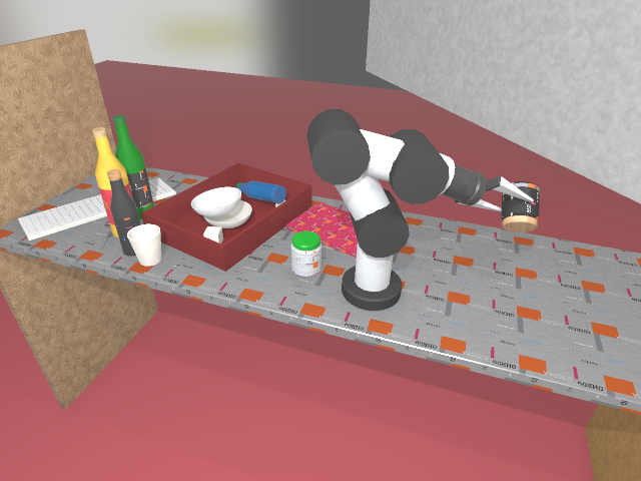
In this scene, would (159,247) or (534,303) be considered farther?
(159,247)

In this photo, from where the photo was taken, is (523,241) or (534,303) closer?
(534,303)

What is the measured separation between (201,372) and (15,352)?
82.3 centimetres

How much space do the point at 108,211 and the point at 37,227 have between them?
0.762ft

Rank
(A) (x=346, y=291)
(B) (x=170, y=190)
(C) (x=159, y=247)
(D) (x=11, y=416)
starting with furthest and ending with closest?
(D) (x=11, y=416), (B) (x=170, y=190), (C) (x=159, y=247), (A) (x=346, y=291)

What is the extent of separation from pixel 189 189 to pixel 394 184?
738mm

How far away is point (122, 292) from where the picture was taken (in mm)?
1845

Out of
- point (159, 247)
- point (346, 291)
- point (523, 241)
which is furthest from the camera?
point (523, 241)

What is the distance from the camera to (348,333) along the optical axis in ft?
3.178

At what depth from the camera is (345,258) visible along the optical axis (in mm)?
1182

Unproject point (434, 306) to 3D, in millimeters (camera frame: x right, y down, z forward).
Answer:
(265, 153, 1030)

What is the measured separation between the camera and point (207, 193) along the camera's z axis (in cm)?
132.4

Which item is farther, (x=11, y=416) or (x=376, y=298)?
(x=11, y=416)

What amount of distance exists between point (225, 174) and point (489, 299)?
889mm

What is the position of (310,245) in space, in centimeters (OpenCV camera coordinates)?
(-2.3, 1.1, 106.4)

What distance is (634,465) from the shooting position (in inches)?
48.80

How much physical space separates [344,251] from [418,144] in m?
0.446

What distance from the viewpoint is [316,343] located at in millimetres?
1957

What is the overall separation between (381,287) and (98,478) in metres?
1.186

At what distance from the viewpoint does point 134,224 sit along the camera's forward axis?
1.138 m

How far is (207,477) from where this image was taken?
1.463 meters

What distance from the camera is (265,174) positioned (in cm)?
143.9

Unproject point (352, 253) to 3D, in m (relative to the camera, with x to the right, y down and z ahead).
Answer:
(0.084, 0.034, 1.184)
